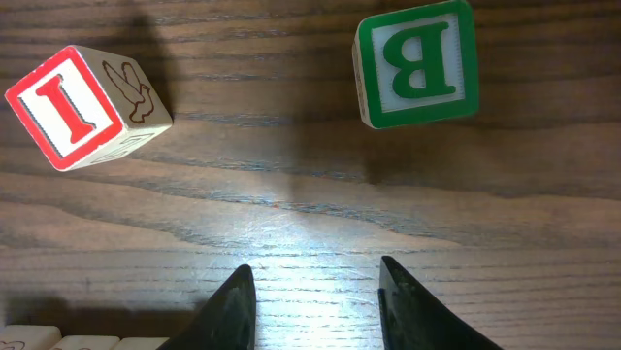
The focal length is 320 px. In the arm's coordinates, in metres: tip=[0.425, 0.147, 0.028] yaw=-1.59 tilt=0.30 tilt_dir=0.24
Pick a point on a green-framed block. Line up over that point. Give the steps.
Green-framed block: at (414, 45)
Spot straight below the gripper: (314, 245)
Gap right in the image ≈ 0.029 m
Gap up in the image ≈ 0.071 m
Image right, in the arm's axes = (cos(yaw), sin(yaw)) = (cos(-1.59), sin(-1.59)) = (-0.019, -1.000)
Image up, in the arm's axes = (-sin(yaw), cos(yaw)) = (1.000, -0.019)
Move = gap right * image right + gap up * image up = 0.029 * (-0.019, -1.000) + 0.071 * (1.000, -0.019) = (0.070, -0.030) m
Goal = tip + move = (0.425, 0.147) + (0.070, -0.030) = (0.495, 0.117) m
Distance to move = sqrt(0.070^2 + (-0.030)^2) = 0.076 m
Lined up to begin with (within 0.02 m)? 0.076 >= 0.02, so no
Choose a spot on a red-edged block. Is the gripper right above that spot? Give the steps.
Red-edged block: at (84, 102)
Spot straight below the gripper: (314, 245)
Gap right in the image ≈ -0.069 m
Gap up in the image ≈ 0.056 m
Image right, in the arm's axes = (cos(yaw), sin(yaw)) = (cos(-1.59), sin(-1.59)) = (-0.019, -1.000)
Image up, in the arm's axes = (-sin(yaw), cos(yaw)) = (1.000, -0.019)
Move = gap right * image right + gap up * image up = -0.069 * (-0.019, -1.000) + 0.056 * (1.000, -0.019) = (0.057, 0.068) m
Goal = tip + move = (0.425, 0.147) + (0.057, 0.068) = (0.482, 0.215) m
Distance to move = sqrt(0.057^2 + 0.068^2) = 0.089 m
Lined up (within 0.02 m)? 0.089 >= 0.02, so no
